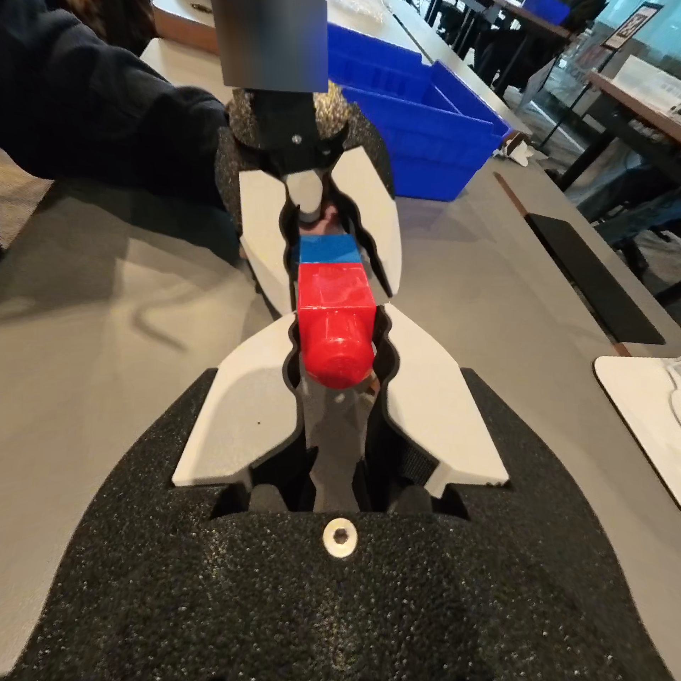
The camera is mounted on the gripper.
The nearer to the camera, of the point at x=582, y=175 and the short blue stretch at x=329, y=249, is the short blue stretch at x=329, y=249.
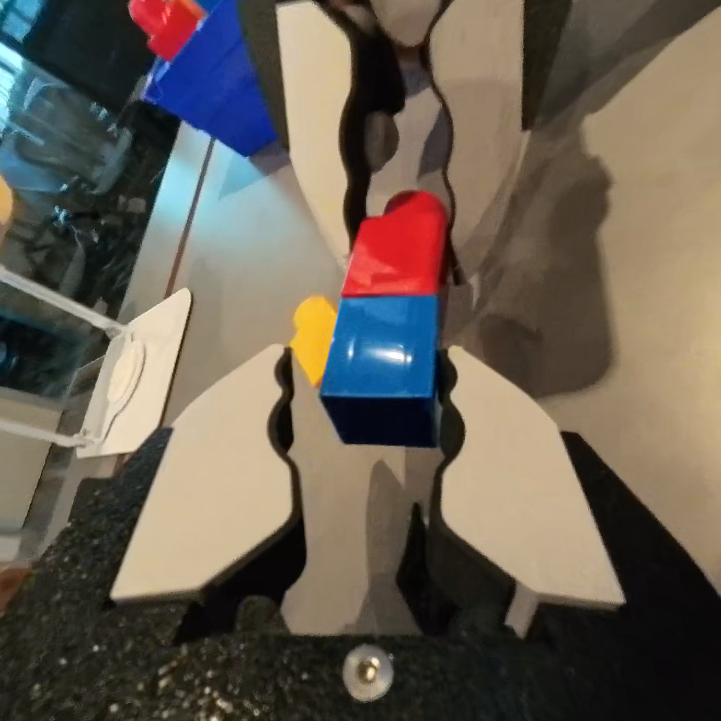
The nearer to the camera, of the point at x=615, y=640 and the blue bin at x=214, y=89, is the point at x=615, y=640.
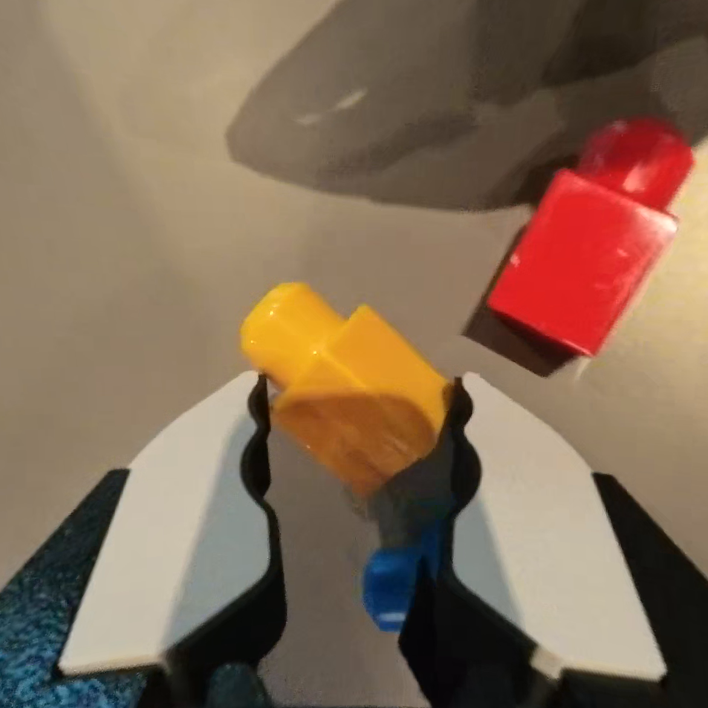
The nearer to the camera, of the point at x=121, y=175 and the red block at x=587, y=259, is the red block at x=587, y=259.
